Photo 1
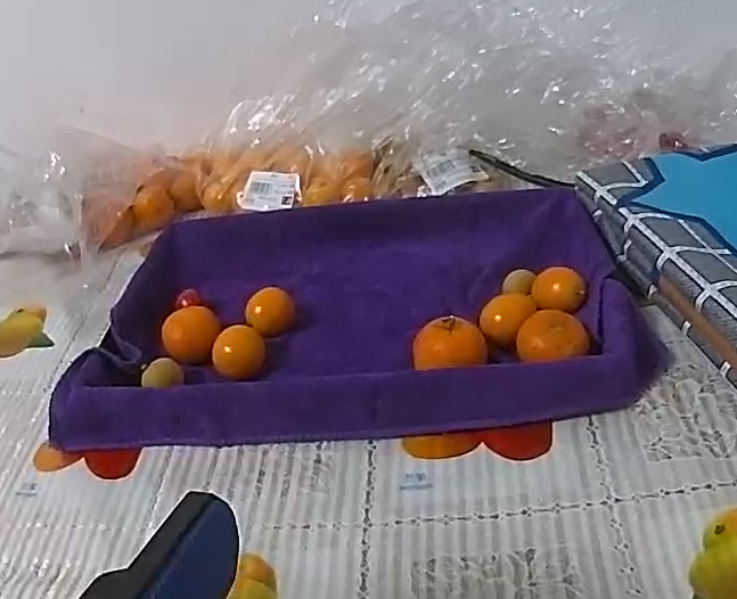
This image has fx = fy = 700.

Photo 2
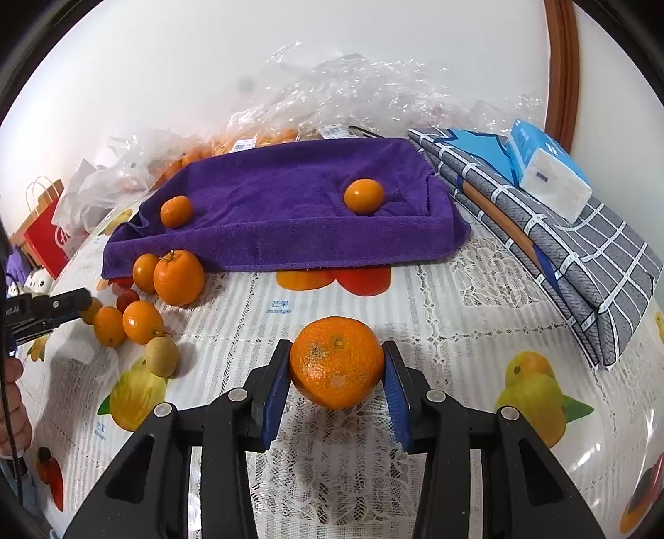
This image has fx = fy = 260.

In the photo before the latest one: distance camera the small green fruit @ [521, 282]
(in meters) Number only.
0.449

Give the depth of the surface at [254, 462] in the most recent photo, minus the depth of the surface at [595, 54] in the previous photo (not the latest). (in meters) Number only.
-0.475

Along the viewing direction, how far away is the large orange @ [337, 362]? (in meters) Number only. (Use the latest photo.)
0.095

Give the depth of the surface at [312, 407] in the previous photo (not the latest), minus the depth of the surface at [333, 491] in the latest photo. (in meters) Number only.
0.297

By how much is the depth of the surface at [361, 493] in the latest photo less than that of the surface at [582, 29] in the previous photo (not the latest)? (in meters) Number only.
0.485

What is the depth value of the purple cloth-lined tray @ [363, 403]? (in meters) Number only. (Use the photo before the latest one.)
0.379

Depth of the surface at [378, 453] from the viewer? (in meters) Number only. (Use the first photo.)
0.380

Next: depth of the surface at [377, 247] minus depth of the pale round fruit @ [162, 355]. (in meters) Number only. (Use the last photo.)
0.046

